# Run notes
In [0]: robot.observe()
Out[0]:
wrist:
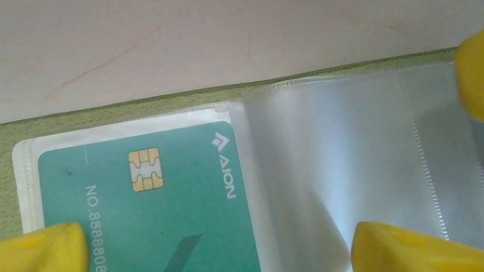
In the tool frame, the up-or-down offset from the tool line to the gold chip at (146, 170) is 1.0 cm up.
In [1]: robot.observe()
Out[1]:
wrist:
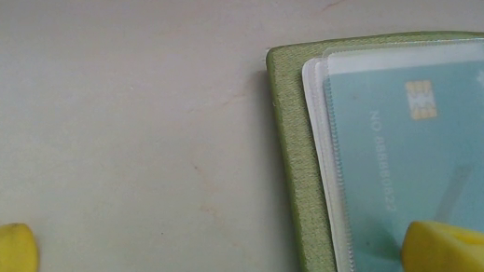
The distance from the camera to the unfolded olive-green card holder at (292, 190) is 10.1 cm.
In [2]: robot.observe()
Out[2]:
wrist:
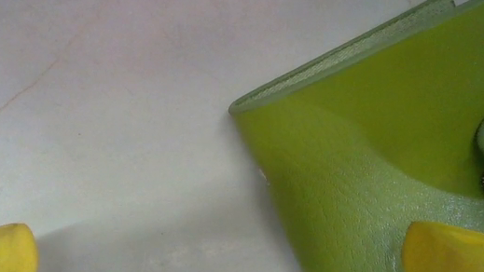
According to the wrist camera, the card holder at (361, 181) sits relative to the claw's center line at 0.7 cm up.
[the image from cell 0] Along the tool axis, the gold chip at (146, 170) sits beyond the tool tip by 1.8 cm.
